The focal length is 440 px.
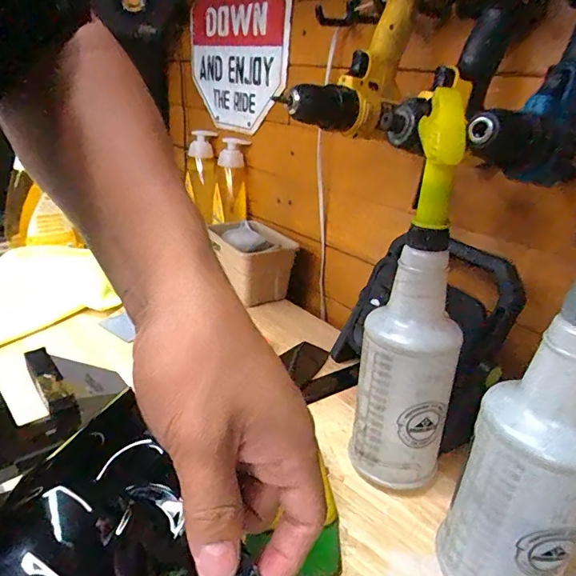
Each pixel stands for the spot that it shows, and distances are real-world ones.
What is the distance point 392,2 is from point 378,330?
0.379 m

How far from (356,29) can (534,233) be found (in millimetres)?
346

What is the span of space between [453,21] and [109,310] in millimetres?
595

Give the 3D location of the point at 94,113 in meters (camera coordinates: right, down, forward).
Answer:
(-0.113, -0.102, 0.257)

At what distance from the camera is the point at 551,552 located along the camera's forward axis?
11.33 inches

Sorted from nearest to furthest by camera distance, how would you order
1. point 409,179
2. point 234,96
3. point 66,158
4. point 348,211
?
1. point 66,158
2. point 409,179
3. point 348,211
4. point 234,96

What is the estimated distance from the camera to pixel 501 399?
0.986 feet

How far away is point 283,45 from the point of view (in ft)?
2.400

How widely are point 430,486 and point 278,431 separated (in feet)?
0.998

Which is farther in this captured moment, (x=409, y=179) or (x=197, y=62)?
(x=197, y=62)

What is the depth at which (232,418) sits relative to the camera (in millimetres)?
172

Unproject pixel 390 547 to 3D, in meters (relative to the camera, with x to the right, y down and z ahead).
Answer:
(0.086, 0.216, 0.369)

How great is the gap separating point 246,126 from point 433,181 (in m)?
0.576

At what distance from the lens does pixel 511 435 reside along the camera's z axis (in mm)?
278

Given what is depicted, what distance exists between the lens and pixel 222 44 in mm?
834

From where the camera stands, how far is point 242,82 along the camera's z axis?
819 millimetres

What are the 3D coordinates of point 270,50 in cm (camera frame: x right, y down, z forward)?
(-3.1, -40.4, 75.1)

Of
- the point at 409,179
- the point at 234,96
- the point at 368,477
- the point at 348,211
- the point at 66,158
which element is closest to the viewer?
the point at 66,158

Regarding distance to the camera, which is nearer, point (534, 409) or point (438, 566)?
point (534, 409)

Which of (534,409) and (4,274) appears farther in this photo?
(4,274)

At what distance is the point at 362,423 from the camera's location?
0.418 meters

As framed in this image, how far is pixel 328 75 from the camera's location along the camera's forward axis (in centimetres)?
66.8

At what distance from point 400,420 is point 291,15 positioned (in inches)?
25.11
